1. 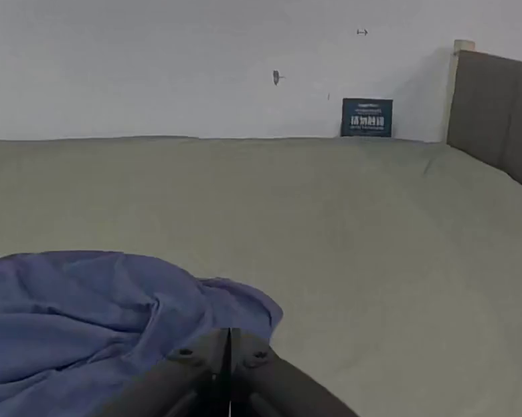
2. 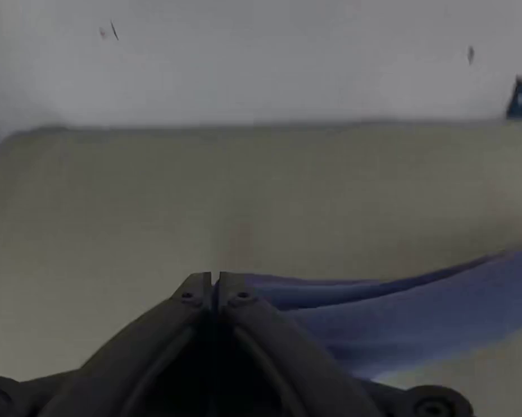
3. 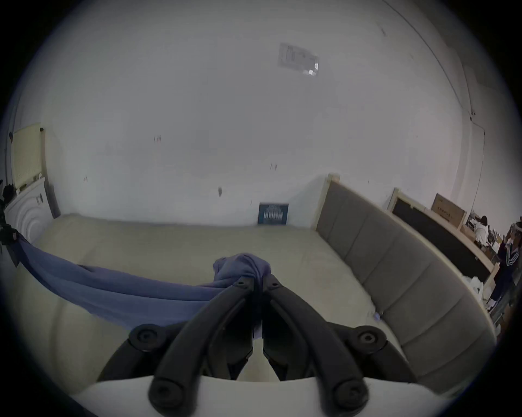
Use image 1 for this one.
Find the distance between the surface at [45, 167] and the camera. About 87.7 cm
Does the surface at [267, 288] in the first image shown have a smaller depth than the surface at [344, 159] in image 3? Yep
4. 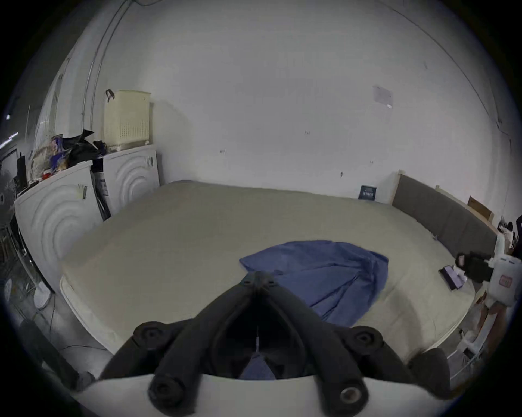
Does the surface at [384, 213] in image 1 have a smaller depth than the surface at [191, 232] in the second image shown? Nope
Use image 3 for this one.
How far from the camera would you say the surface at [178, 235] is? About 68.7 cm
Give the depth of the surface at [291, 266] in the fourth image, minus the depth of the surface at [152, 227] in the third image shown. -27.6 cm
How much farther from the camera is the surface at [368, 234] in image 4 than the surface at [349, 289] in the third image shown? 19.8 cm
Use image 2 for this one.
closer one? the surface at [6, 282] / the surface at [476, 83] The surface at [6, 282]
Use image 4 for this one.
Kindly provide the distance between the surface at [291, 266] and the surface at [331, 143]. About 102.6 cm
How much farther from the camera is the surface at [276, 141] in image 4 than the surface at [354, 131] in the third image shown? 34.2 cm
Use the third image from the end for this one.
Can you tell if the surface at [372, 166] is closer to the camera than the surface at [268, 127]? Yep
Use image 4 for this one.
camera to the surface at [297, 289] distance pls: About 36.1 cm
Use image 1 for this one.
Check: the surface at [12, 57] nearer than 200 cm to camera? Yep
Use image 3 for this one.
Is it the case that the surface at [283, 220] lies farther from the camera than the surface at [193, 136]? Yep
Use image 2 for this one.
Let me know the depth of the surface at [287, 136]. About 75.2 cm
